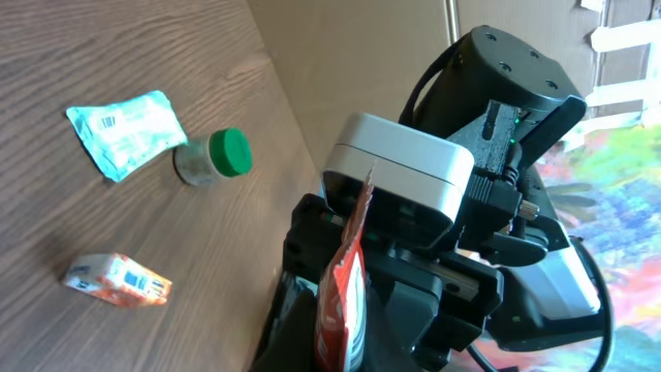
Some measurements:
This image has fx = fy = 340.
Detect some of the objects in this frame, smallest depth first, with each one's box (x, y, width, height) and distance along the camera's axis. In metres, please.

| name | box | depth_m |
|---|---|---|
| orange and white packet | [63, 253, 108, 54] | 0.289 |
| light blue packet | [66, 91, 121, 91] | 0.360 |
| jar with green lid | [175, 128, 77, 58] | 0.431 |

